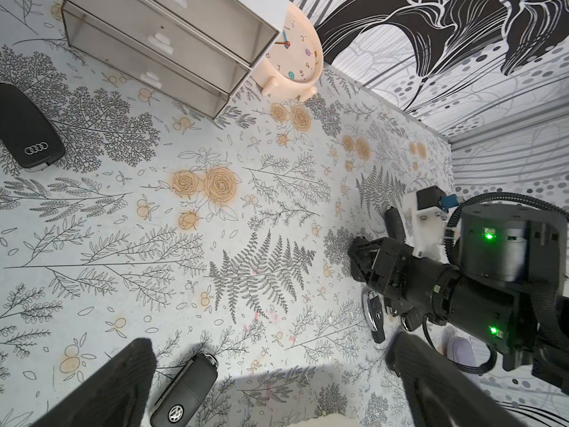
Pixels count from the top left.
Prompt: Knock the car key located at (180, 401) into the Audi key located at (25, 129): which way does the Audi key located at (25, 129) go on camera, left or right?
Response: left

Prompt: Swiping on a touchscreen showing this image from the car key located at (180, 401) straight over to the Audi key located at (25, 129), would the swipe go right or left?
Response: left

